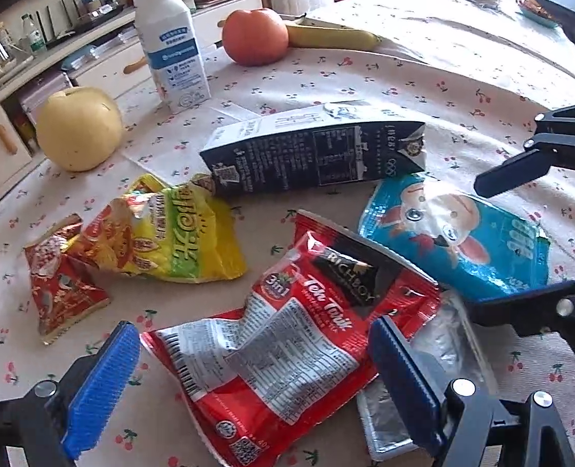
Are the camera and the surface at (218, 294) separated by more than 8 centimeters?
yes
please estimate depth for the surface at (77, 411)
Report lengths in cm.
5.6
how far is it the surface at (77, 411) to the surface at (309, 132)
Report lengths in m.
0.160
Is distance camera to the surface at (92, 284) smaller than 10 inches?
yes
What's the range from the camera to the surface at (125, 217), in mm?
155
